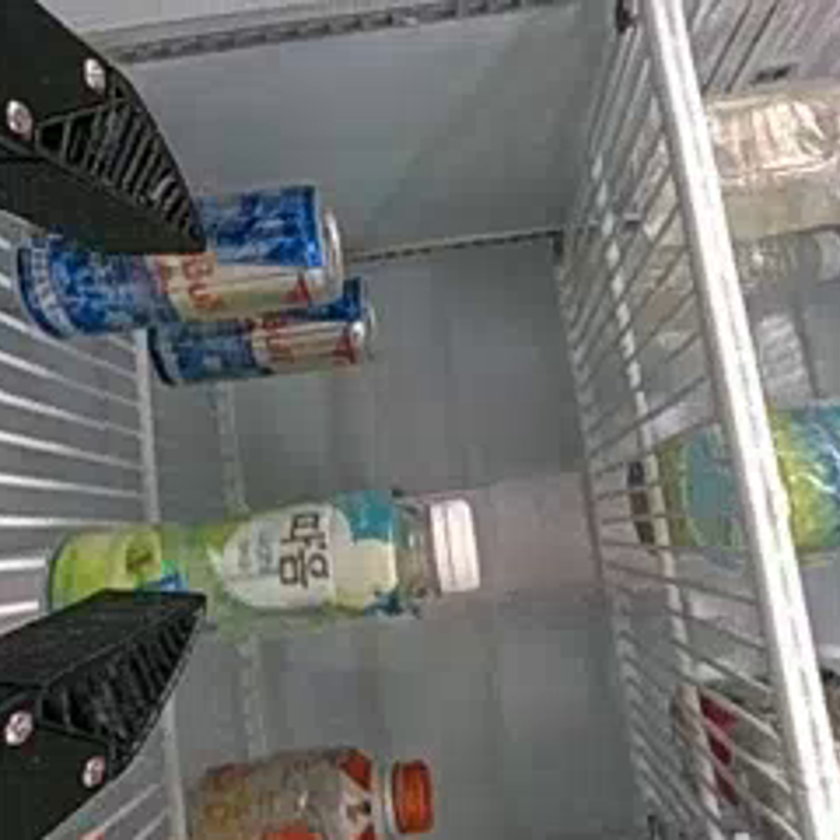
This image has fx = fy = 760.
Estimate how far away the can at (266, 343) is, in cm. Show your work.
Actual size ≈ 13.4 cm
Endpoints: (158, 371), (372, 316)
Size in the image = √((372 - 158)² + (371 - 316)²) = 221 px
Distance from the camera = focal length × actual size / size in the image = 760 × 13.4 / 221 = 46.1 cm
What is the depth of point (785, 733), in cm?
24.6
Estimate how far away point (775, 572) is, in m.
0.251
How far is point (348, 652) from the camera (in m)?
0.605
